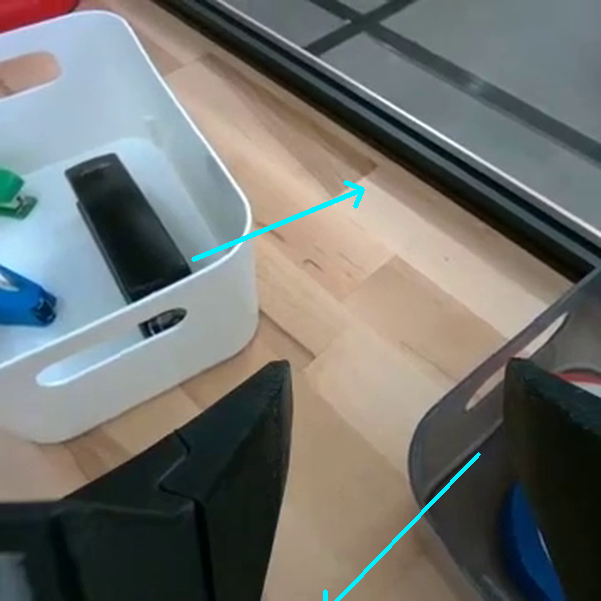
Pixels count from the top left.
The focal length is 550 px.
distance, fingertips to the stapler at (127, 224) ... 20.6 cm
